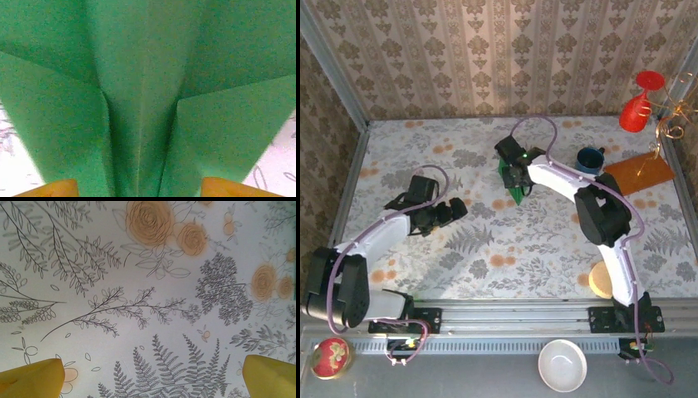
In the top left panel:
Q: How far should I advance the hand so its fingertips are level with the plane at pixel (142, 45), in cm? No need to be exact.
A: That'd be 3 cm.
